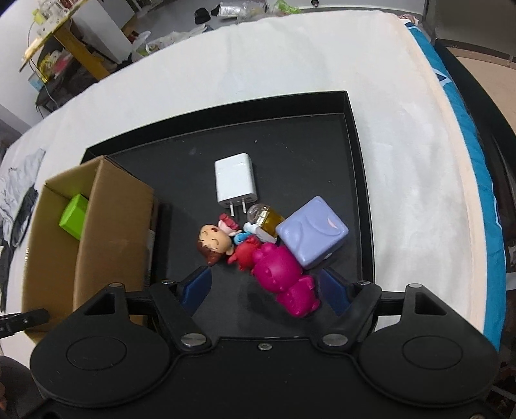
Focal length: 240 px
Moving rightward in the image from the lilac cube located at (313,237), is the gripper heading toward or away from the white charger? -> away from
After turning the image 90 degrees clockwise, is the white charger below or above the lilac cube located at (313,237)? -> above
